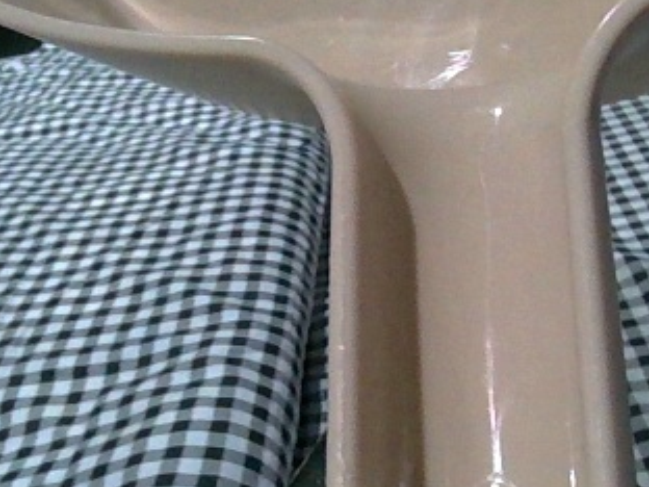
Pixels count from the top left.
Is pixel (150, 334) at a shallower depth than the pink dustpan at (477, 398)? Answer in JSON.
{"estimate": false}
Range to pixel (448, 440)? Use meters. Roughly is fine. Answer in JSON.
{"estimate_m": 0.09}
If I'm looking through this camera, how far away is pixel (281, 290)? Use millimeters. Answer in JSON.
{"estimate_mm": 579}
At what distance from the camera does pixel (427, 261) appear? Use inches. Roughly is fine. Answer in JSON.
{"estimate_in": 4}
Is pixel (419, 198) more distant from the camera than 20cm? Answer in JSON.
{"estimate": false}
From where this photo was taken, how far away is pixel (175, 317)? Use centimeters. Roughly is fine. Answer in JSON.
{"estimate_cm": 56}
